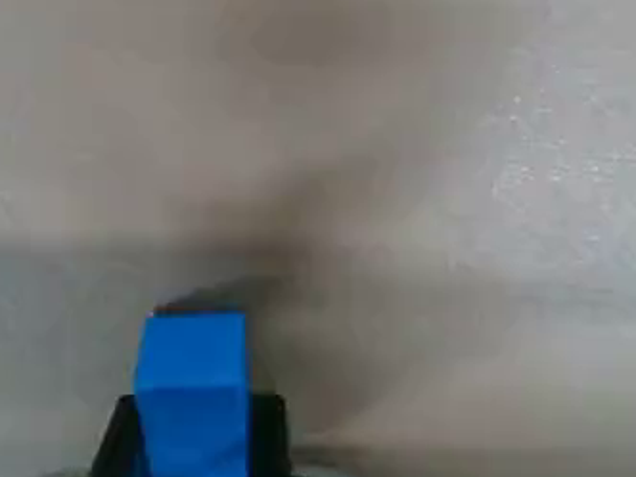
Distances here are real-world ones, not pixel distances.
the spot at (386, 127) → the spot at (514, 261) length: 3.6 cm
the blue cube at (194, 405) → the spot at (499, 357) length: 6.2 cm
line length the spot at (435, 81) to the spot at (318, 10): 2.3 cm
